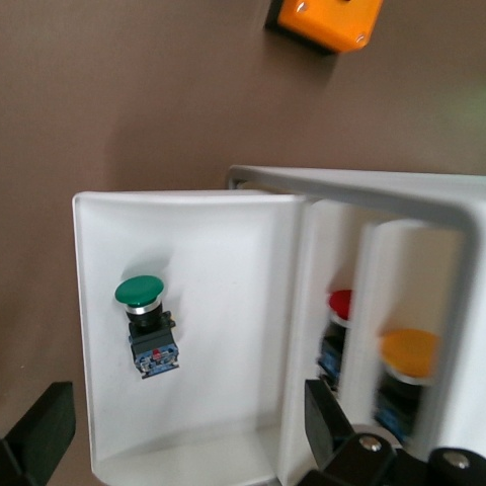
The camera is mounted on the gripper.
From the image, the width of the green cap located at column 139, row 291 is estimated at 3.7 cm.
